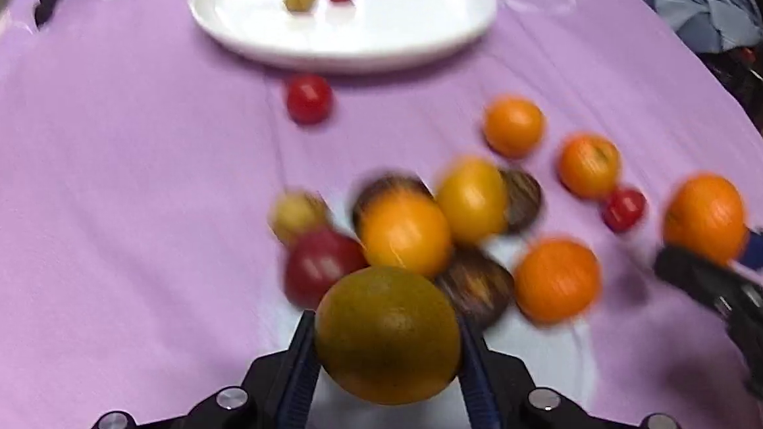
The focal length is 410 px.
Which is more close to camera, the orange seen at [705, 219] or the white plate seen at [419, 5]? orange
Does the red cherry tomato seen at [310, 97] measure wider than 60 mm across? No
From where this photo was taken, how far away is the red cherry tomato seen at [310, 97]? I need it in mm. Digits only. 221
